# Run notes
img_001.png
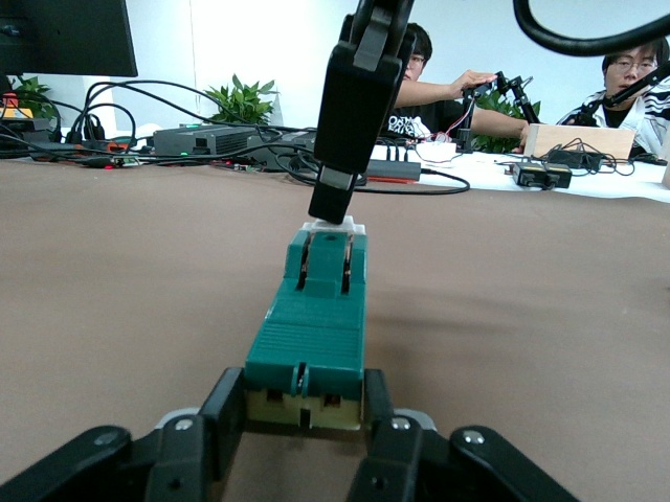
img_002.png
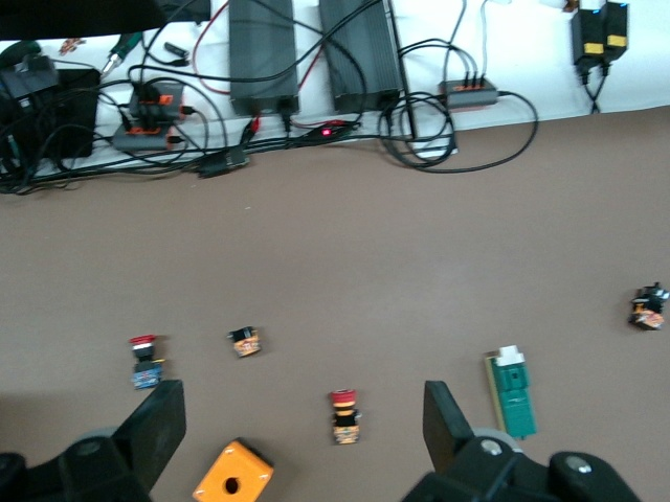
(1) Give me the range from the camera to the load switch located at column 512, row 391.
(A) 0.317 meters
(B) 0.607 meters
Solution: (B) 0.607 meters
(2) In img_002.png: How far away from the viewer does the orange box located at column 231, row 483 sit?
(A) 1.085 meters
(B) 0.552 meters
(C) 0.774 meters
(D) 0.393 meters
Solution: (B) 0.552 meters
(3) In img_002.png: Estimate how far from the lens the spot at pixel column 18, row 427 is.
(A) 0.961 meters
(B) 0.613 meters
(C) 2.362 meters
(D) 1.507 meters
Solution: (B) 0.613 meters
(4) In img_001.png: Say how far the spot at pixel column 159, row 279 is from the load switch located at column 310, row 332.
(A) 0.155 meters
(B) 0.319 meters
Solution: (A) 0.155 meters
